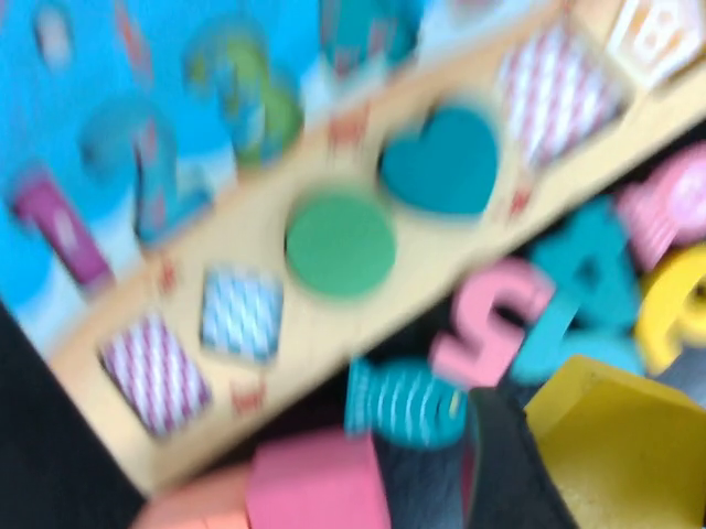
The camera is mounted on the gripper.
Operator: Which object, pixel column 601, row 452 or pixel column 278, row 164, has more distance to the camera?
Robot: Pixel column 278, row 164
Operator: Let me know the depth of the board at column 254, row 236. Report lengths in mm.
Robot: 209 millimetres
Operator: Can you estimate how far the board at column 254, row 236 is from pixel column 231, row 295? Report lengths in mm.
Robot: 20 millimetres
